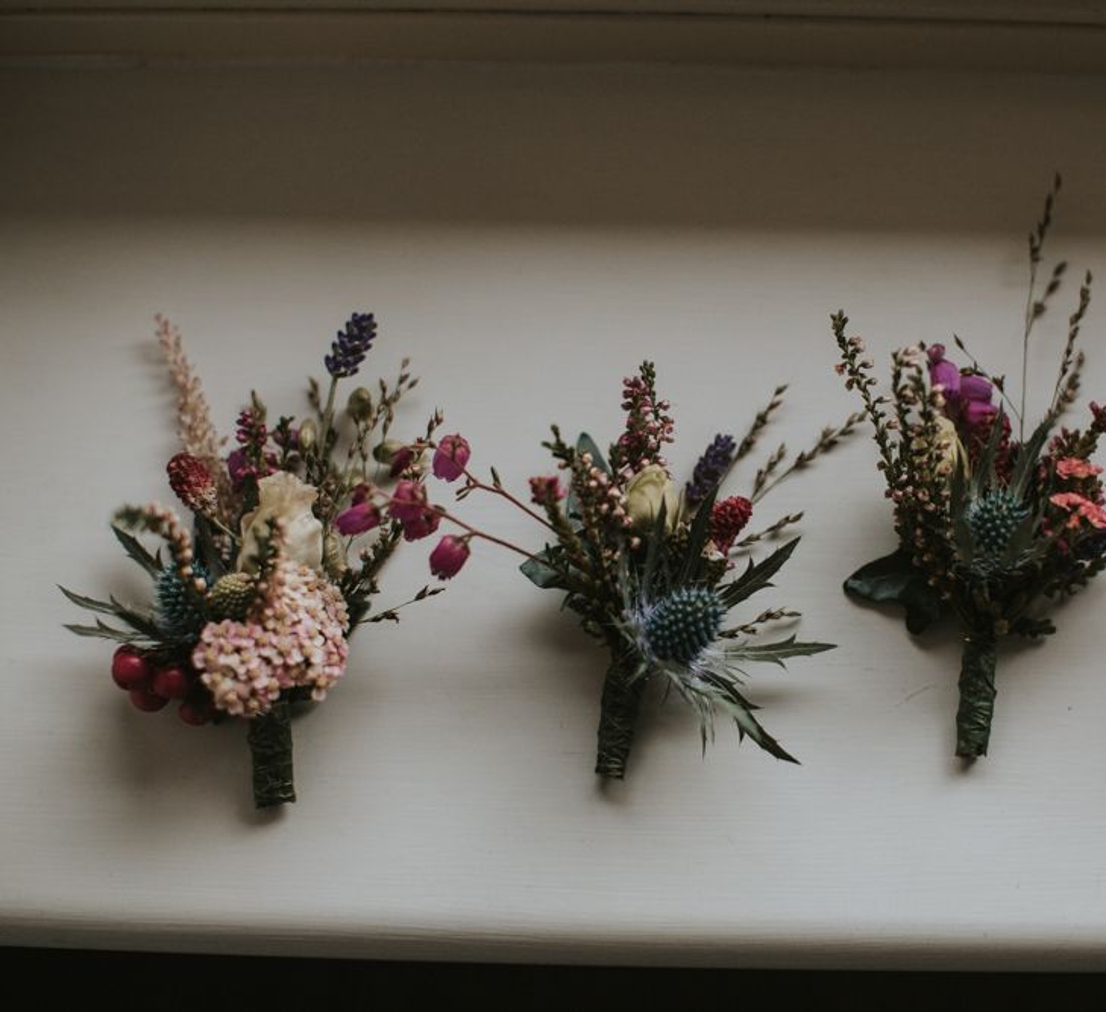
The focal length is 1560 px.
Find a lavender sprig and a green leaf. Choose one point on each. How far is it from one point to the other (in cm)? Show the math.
Lavender sprig: at (710, 469), depth ≈ 38.8 cm
Green leaf: at (777, 651), depth ≈ 36.3 cm
Offset across the image ≈ 4.5 cm
Depth offset = 38.8 − 36.3 = 2.5 cm
Distance = √(offset across the image² + depth offset²) = √(4.5² + 2.5²) = 5.1 cm
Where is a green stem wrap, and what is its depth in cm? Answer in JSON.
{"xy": [976, 695], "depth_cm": 37.8}
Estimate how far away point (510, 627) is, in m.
0.39
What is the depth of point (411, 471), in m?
0.37
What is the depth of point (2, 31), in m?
0.42
